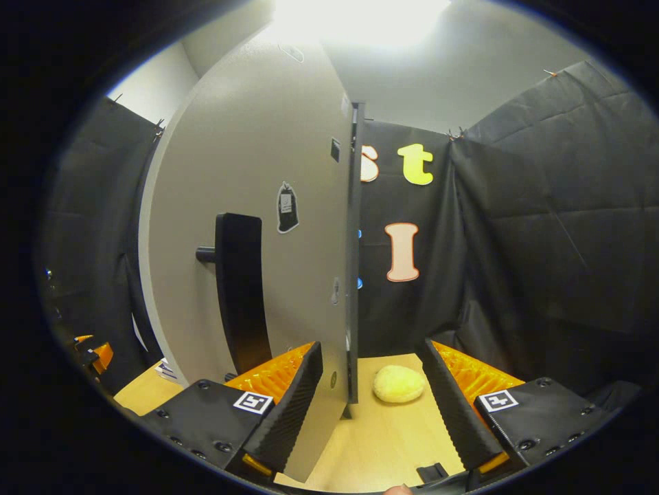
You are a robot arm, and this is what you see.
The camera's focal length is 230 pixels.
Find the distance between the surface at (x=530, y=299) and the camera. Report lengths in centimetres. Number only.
45.3
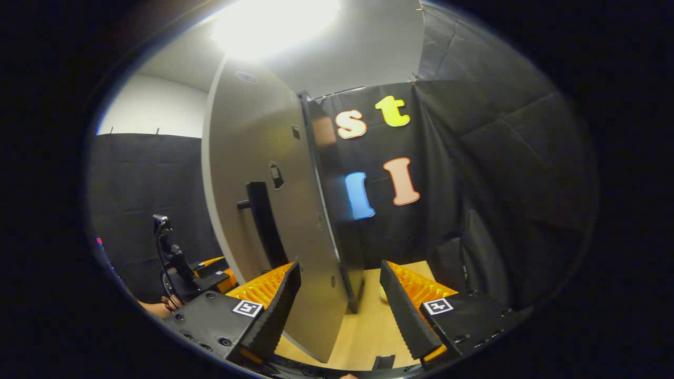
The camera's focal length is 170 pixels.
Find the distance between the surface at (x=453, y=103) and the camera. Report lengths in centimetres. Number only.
48.6
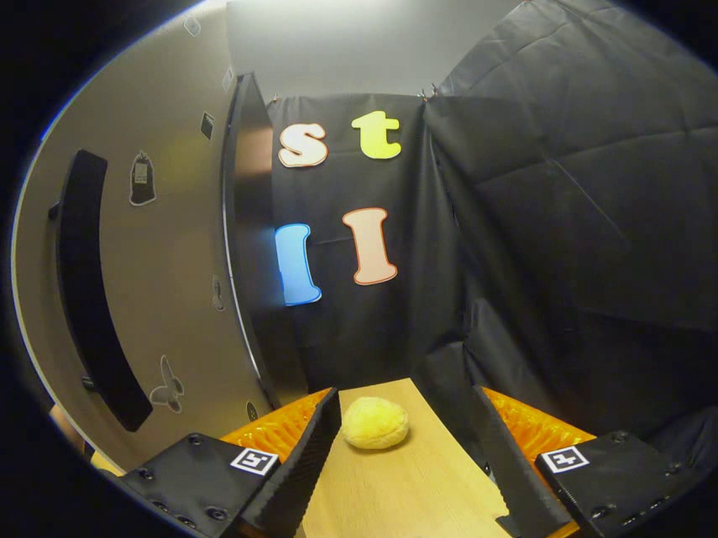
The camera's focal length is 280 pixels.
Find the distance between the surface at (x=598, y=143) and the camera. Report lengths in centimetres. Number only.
27.0
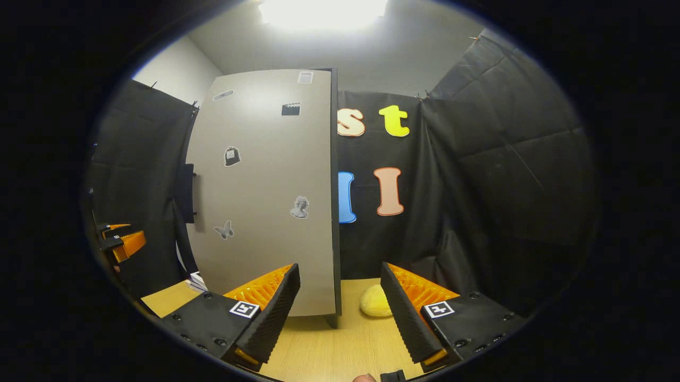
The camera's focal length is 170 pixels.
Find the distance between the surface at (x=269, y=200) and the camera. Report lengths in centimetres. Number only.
28.1
